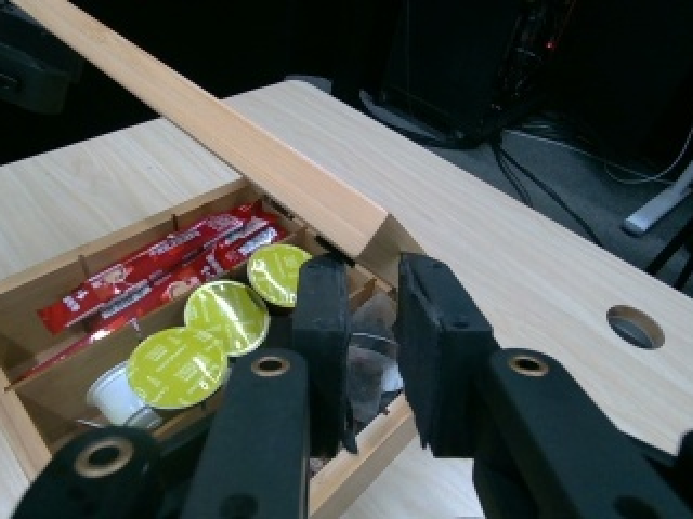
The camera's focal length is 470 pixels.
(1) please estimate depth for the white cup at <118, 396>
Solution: Approx. 26.1 centimeters.
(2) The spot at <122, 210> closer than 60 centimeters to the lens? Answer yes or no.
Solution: Yes.
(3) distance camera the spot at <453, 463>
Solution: Approx. 31.8 centimeters.
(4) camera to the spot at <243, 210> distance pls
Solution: Approx. 36.0 centimeters.
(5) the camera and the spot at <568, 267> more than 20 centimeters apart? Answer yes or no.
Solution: Yes.
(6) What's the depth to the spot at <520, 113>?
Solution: Approx. 199.0 centimeters.
